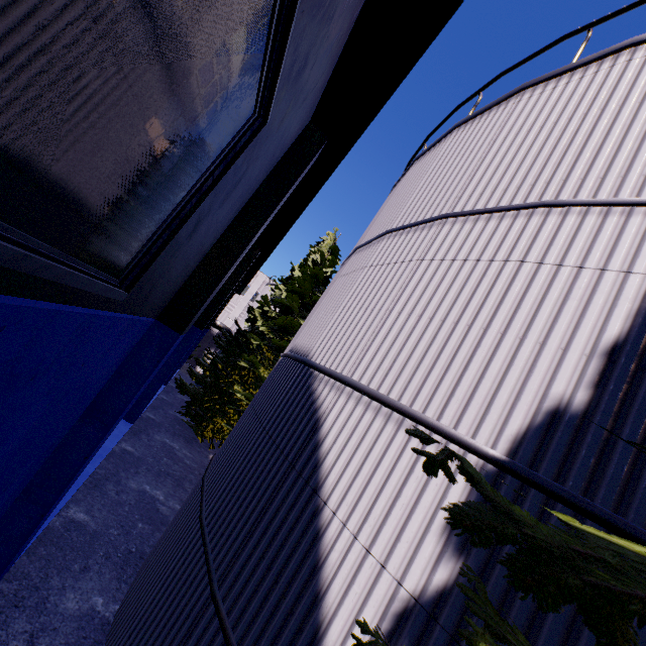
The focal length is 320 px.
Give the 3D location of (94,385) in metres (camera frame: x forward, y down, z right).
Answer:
(4.73, 0.91, -3.35)

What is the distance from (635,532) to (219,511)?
499 centimetres

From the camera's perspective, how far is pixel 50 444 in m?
4.74

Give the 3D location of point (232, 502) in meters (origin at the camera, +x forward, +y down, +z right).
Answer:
(4.96, 2.75, -1.39)

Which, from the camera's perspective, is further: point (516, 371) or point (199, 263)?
point (199, 263)

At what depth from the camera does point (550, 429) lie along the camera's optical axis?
282 cm

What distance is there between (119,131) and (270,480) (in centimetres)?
432

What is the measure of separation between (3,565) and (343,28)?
30.1ft

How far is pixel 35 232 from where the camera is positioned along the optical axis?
1.71 metres

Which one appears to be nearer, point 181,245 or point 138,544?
point 181,245

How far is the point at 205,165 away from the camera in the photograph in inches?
131

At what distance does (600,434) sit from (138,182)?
4076 mm

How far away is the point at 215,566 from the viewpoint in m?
4.34

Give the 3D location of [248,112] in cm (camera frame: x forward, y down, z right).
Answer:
(346, -225, -79)

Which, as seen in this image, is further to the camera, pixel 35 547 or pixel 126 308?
pixel 35 547

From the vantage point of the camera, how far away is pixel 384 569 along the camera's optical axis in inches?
117

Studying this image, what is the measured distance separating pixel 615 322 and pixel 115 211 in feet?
14.1

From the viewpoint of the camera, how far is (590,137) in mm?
4176

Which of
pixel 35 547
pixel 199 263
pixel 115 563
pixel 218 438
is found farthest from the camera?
pixel 218 438

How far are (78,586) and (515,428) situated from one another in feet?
27.4

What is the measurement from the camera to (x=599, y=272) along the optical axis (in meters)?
3.27

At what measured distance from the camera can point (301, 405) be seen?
202 inches

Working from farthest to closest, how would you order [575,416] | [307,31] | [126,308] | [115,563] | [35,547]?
1. [115,563]
2. [35,547]
3. [126,308]
4. [307,31]
5. [575,416]
